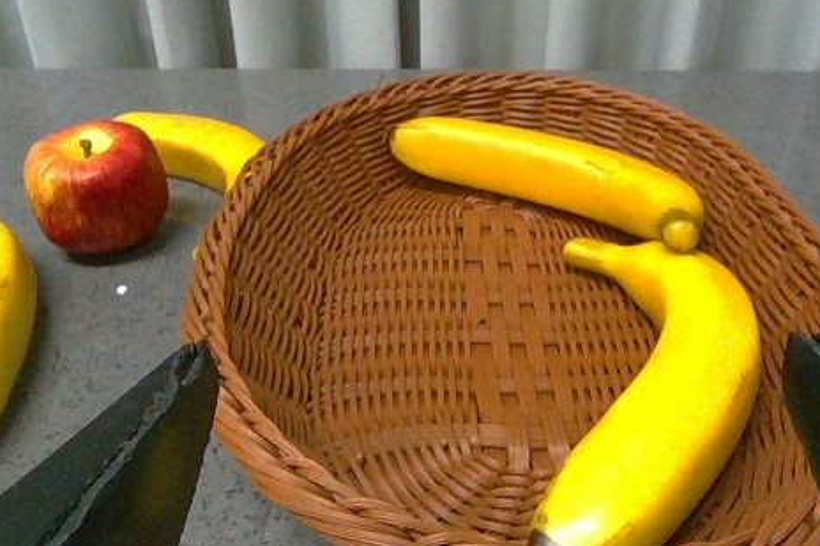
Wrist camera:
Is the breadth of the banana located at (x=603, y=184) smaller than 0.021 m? No
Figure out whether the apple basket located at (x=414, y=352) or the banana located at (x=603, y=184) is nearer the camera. The apple basket is nearer.
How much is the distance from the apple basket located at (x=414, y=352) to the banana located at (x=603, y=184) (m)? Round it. Around 0.13 m, point to point.
